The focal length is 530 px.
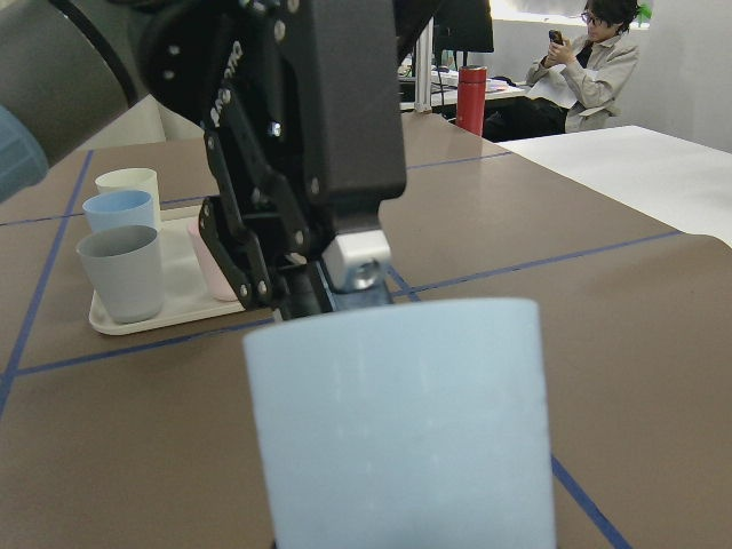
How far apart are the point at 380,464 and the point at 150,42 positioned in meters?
0.162

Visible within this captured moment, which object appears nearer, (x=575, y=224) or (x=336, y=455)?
(x=336, y=455)

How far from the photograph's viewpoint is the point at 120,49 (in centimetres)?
22.0

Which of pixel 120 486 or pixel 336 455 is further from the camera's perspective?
pixel 120 486

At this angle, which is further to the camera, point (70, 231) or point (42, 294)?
point (70, 231)

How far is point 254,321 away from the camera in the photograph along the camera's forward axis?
0.548 m

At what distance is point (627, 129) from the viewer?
1558 millimetres

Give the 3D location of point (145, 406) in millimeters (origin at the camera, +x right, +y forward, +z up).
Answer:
(-186, 443, -112)

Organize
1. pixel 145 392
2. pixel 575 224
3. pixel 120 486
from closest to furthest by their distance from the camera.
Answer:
1. pixel 120 486
2. pixel 145 392
3. pixel 575 224

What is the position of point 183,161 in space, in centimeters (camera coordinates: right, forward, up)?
(-36.4, 104.6, 22.0)

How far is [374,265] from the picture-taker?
0.502 ft

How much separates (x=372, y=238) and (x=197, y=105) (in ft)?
0.347

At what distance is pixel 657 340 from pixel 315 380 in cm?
48.7

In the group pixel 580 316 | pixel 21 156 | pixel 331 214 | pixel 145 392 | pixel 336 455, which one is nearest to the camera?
pixel 336 455

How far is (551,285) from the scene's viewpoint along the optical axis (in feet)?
1.953

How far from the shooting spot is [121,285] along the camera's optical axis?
1.699 feet

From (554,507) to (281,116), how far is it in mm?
312

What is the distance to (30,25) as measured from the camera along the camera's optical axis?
207mm

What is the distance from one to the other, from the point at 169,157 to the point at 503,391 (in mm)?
1081

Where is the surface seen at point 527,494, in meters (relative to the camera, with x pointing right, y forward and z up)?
(0.036, 0.117, -0.049)

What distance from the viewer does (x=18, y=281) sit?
2.097 ft

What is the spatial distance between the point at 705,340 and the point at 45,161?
0.544 metres

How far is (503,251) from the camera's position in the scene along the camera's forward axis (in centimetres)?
67.2
